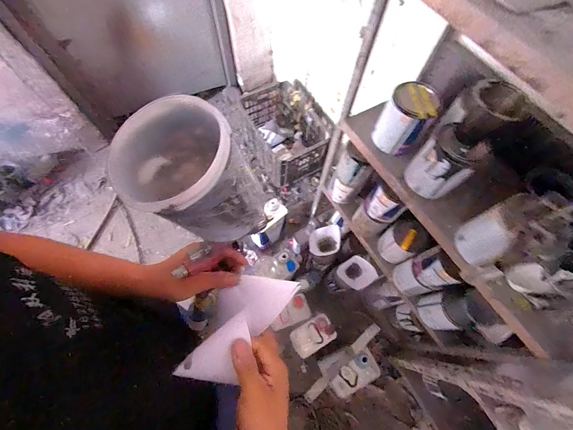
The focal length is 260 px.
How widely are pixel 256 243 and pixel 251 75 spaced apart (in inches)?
46.00

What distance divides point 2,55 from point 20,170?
63.2 cm

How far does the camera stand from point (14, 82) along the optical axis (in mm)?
1056

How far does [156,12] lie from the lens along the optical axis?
1292 millimetres

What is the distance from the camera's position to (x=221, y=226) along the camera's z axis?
0.753 ft

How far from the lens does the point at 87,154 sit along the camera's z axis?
1.51m

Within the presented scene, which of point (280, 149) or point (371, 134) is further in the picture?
point (280, 149)

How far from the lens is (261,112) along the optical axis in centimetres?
159.7

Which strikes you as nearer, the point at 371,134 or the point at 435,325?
the point at 371,134

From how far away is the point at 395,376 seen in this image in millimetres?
1146

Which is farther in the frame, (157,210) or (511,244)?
(511,244)

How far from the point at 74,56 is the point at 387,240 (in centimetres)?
152.8

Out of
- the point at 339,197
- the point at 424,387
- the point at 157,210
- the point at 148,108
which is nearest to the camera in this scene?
the point at 157,210

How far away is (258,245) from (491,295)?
0.99 m

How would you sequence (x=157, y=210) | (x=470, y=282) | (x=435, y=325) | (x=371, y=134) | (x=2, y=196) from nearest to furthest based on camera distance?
(x=157, y=210)
(x=470, y=282)
(x=371, y=134)
(x=435, y=325)
(x=2, y=196)

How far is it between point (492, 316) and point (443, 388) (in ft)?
1.95

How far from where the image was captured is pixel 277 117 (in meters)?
1.69

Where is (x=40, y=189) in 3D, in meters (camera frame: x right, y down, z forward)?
(-1.348, -0.140, 1.419)

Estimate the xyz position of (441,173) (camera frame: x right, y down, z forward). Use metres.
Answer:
(0.313, -0.085, 0.525)

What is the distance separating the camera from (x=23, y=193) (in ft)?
4.58

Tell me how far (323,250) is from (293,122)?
37.14 inches

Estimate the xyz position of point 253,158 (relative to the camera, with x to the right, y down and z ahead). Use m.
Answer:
(-0.201, -0.342, 1.585)

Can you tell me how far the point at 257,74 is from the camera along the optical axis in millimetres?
1771
